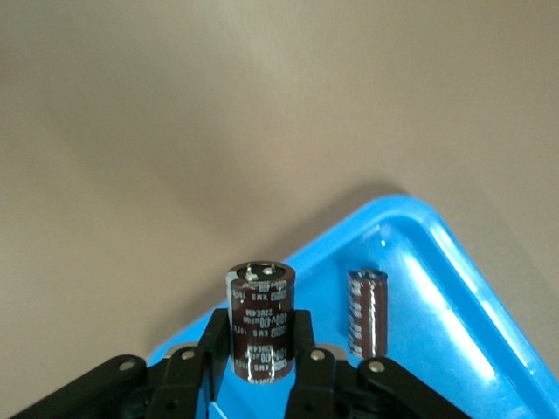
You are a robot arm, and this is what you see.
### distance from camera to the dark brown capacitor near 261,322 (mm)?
138 mm

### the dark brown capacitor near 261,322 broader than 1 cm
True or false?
true

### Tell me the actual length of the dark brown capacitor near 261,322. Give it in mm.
52 mm

